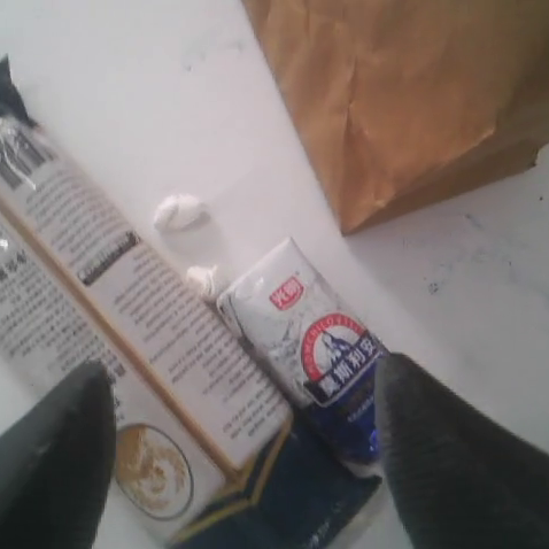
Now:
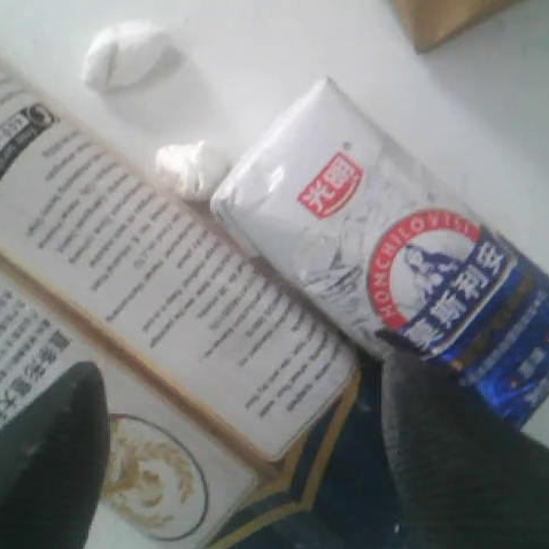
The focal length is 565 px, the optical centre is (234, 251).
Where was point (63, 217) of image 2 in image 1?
[137, 295]
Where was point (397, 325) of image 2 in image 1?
[316, 378]
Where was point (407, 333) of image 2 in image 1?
[320, 383]
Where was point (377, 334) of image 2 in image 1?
[304, 384]
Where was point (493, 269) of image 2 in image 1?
[368, 352]
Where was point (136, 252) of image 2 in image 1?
[174, 320]
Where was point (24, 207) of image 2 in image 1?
[116, 286]
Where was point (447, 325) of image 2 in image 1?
[342, 381]
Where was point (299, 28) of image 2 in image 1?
[278, 212]
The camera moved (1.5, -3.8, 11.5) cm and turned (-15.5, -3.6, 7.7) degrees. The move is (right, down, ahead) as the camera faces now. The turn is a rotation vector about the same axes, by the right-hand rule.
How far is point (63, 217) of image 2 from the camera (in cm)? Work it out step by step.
Same point in image 1: (137, 295)
Lens distortion: small
With the camera's turn undone = (137, 295) rotated by (15.5, 3.6, -7.7) degrees = (169, 152)
Disparity in x = 169 − 63 = 106 px
Pixels from centre = 169 − 234 = -65 px
Depth = (focal length × move right − pixels from centre × move ahead) / disparity = (565 × 1.5 − (-65) × 11.5) / 106 = (847.5 − (-747.5)) / 106 = 1595 / 106 = 15.0 cm
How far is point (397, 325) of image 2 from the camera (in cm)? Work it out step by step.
Same point in image 1: (316, 378)
Lens distortion: small
With the camera's turn undone = (316, 378) rotated by (15.5, 3.6, -7.7) degrees = (357, 210)
Disparity in y = 210 − 325 = -115 px
Pixels from centre = 210 − 251 = -41 px
Depth = (focal length × move down − pixels from centre × move ahead) / disparity = (565 × (-3.8) − (-41) × 11.5) / (-115) = (-2147 − (-471.5)) / (-115) = -1675.5 / (-115) = 14.6 cm
